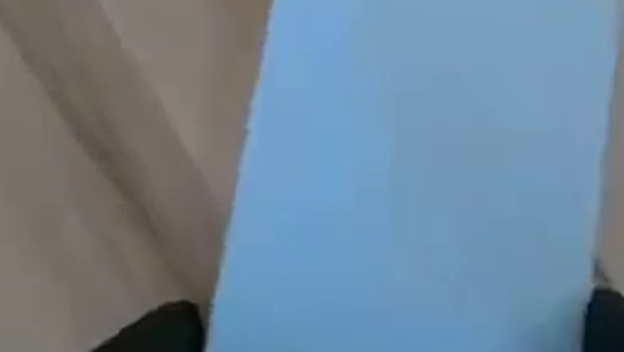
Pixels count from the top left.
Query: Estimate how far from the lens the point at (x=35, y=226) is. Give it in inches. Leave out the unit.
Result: 4.1
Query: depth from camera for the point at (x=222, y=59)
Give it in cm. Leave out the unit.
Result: 11.2
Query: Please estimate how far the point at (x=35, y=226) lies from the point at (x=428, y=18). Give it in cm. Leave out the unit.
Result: 5.9
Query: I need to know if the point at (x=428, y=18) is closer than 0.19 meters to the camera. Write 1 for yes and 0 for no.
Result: 1
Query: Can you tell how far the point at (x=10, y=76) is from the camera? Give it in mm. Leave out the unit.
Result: 109
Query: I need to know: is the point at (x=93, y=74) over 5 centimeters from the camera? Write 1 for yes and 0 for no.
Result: 1
